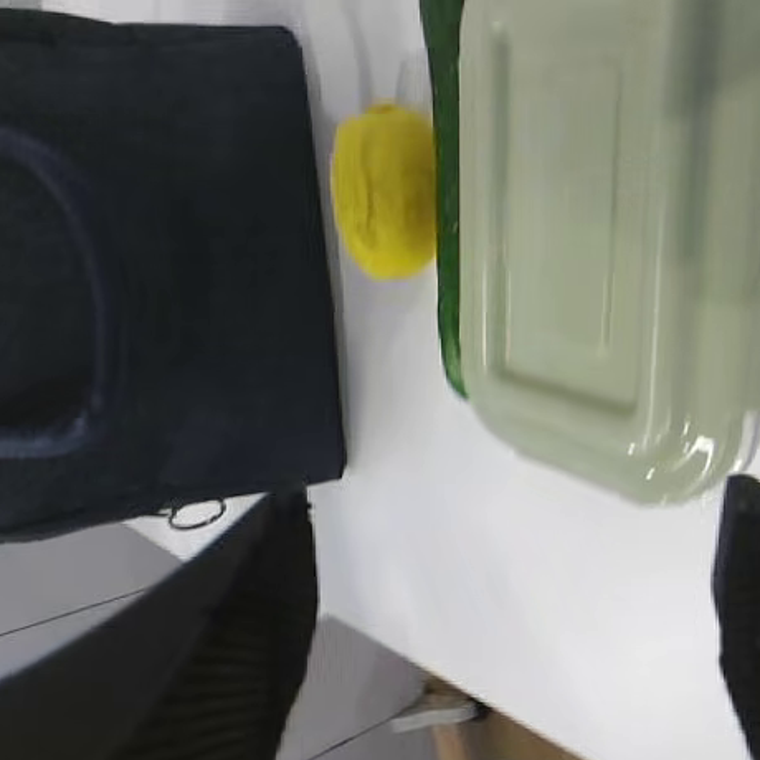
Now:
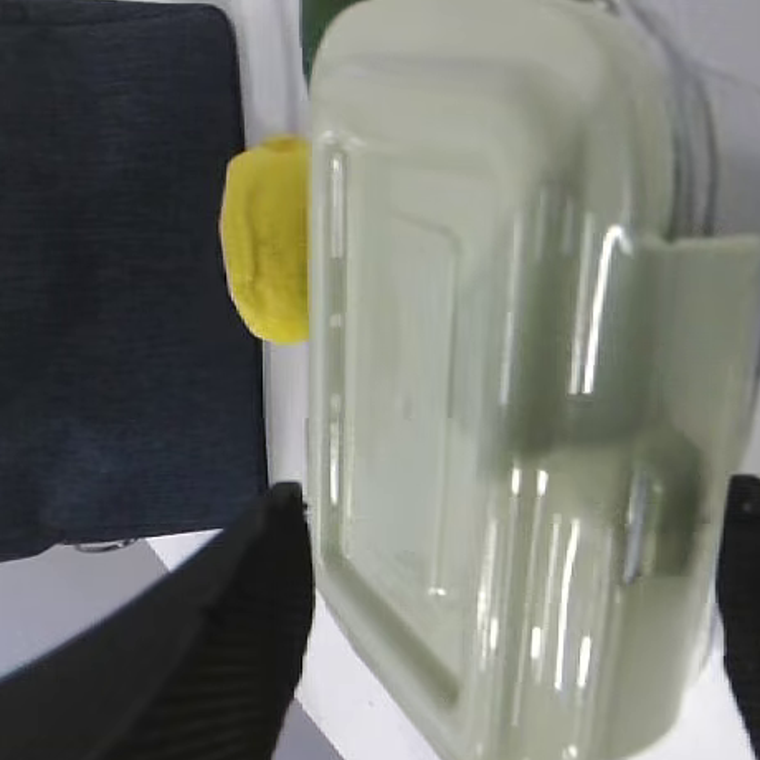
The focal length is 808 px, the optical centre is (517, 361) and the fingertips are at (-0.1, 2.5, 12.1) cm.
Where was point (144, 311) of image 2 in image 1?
[245, 283]
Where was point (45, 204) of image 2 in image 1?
[165, 192]
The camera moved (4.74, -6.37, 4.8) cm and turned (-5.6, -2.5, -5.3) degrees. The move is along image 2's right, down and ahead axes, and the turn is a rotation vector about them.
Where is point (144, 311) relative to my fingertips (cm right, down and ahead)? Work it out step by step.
Same point in image 1: (245, 283)
Lens distortion: small
Corrected for the turn = (245, 283) rotated by (5.6, 2.5, 5.3) degrees = (292, 181)
Shift in x = 292 - 144 = 148 px
Pixels from centre = 292 - 517 = -225 px
Depth = (focal length · move right - pixels from centre · move ahead) / shift = (808 · 4.74 - (-225) · 4.8) / 148 = (3829.92 - (-1080)) / 148 = 4909.92 / 148 = 33.2 cm
Right of the camera = (x - centre x) · depth / focal length = (144 - 517) · 33.2 / 808 = -15.3 cm
Down from the camera = (y - centre y) · depth / focal length = (311 - 361) · 33.2 / 808 = -2.1 cm
From the fingertips = (right, down, depth) - fingertips = (-15.3, -2.1, 33.2) - (-0.1, 2.5, 12.1) = (-15.2, -4.6, 21.1) cm
Between the fingers? no
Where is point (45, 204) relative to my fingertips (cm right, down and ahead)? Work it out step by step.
Same point in image 1: (165, 192)
Lens distortion: small
Corrected for the turn = (165, 192) rotated by (5.6, 2.5, 5.3) degrees = (218, 81)
Shift in x = 218 - 45 = 173 px
Pixels from centre = 218 - 517 = -299 px
Depth = (focal length · move right - pixels from centre · move ahead) / shift = (808 · 4.74 - (-299) · 4.8) / 173 = (3829.92 - (-1435.2)) / 173 = 5265.12 / 173 = 30.4 cm
Right of the camera ≈ -17.5 cm
Down from the camera ≈ -5.9 cm
From the fingertips = (right, down, depth) - fingertips = (-17.5, -5.9, 30.4) - (-0.1, 2.5, 12.1) = (-17.4, -8.4, 18.3) cm
Between the fingers? no
